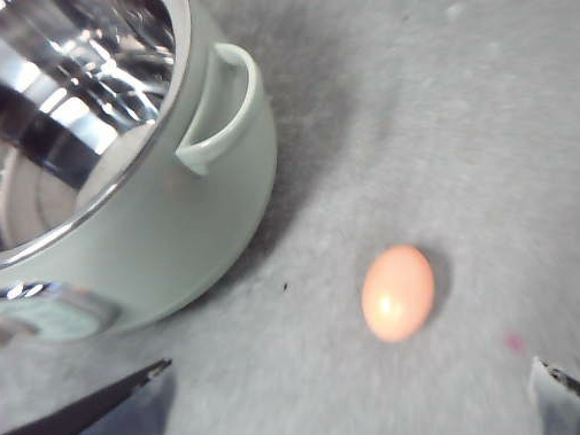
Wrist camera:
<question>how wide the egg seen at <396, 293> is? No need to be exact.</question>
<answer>about 4 cm</answer>
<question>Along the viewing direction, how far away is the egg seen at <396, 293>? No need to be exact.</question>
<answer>about 30 cm</answer>
